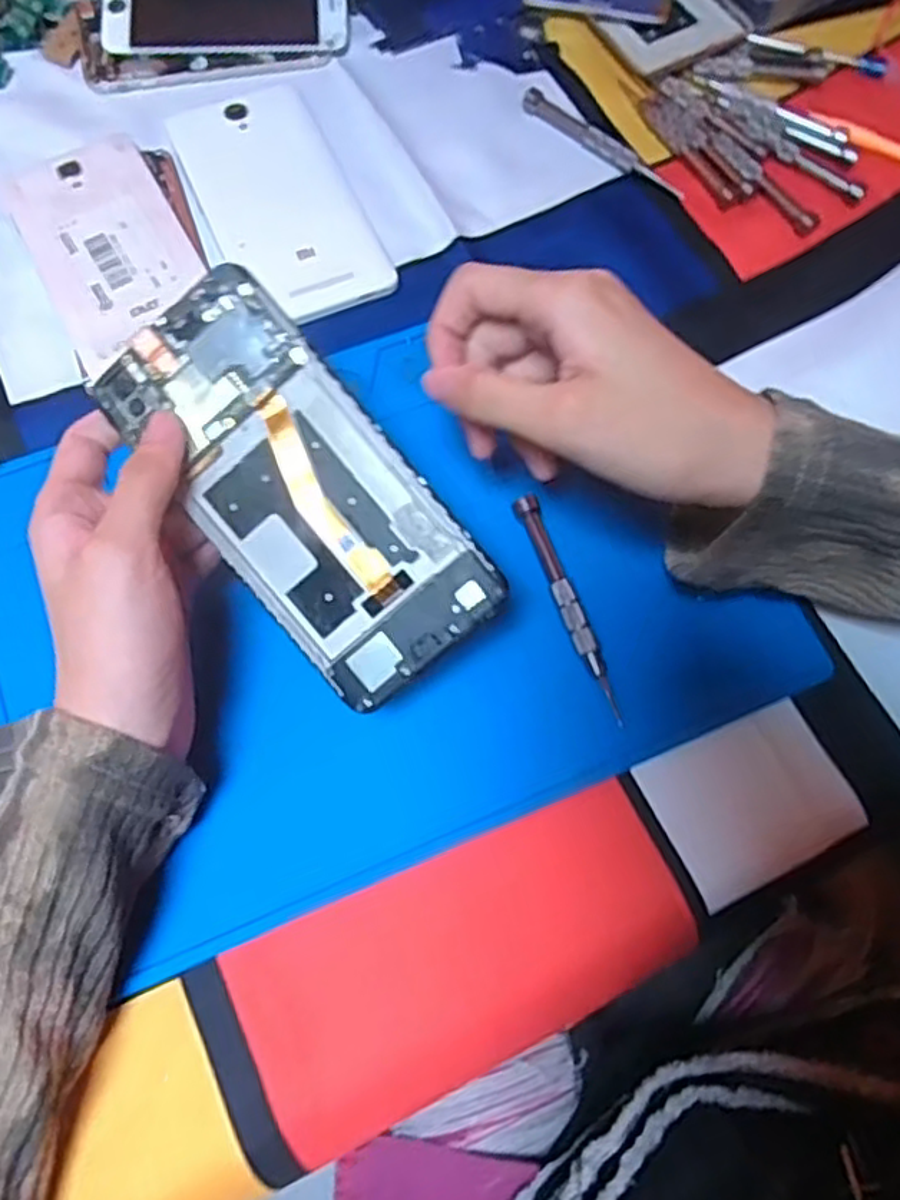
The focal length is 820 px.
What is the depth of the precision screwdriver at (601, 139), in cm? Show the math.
Edges: (523, 97), (682, 197)
Physical size across the view ≈ 10.1 cm
Size in the image = √((682 - 523)² + (197 - 97)²) = 188 px
Distance from the camera = focal length · physical size / size in the image = 820 · 10.1 / 188 = 44.1 cm
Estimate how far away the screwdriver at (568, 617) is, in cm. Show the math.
Edges: (521, 496), (618, 720)
Physical size across the view ≈ 10.3 cm
Size in the image = √((618 - 521)² + (720 - 496)²) = 244 px
Distance from the camera = focal length · physical size / size in the image = 820 · 10.3 / 244 = 34.6 cm
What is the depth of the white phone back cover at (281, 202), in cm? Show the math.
Edges: (217, 103), (333, 312)
Physical size across the view ≈ 12.2 cm
Size in the image = √((333 - 217)² + (312 - 103)²) = 239 px
Distance from the camera = focal length · physical size / size in the image = 820 · 12.2 / 239 = 41.9 cm
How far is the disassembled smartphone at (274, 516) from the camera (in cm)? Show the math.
Edges: (156, 319), (440, 656)
Physical size across the view ≈ 15.3 cm
Size in the image = √((440 - 156)² + (656 - 319)²) = 441 px
Distance from the camera = focal length · physical size / size in the image = 820 · 15.3 / 441 = 28.4 cm
